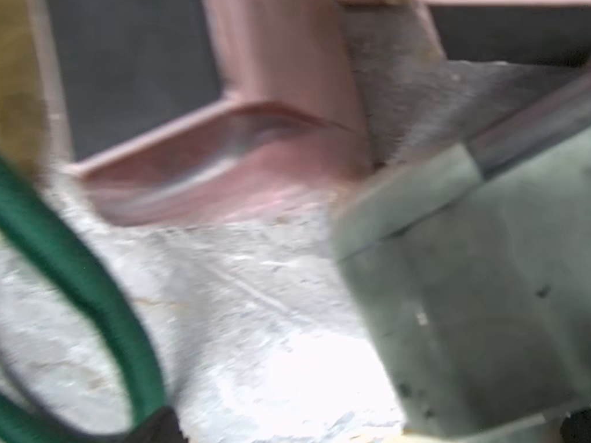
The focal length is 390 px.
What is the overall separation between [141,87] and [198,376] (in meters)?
0.136

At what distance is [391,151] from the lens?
140mm

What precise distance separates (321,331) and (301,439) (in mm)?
43

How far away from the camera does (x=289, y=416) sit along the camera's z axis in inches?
6.63

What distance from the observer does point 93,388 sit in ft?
0.738

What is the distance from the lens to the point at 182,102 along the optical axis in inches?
3.28

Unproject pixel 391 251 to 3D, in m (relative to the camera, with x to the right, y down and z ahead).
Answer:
(0.023, 0.007, 0.090)

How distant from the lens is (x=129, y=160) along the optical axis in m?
0.092

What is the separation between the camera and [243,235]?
175 millimetres

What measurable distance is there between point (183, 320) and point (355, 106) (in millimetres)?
121

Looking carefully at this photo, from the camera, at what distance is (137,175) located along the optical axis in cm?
9.4

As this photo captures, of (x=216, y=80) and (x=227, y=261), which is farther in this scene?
(x=227, y=261)

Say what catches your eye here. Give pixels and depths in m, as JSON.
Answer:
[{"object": "green sharpener", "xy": [559, 278], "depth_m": 0.073}, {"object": "strap", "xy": [36, 240], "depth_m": 0.146}]

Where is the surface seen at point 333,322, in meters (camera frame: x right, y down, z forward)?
(0.016, 0.038, 0.159)

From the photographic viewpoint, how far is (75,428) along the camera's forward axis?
23.3cm

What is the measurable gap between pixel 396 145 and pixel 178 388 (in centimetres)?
14.2

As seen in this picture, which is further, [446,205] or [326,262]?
[326,262]
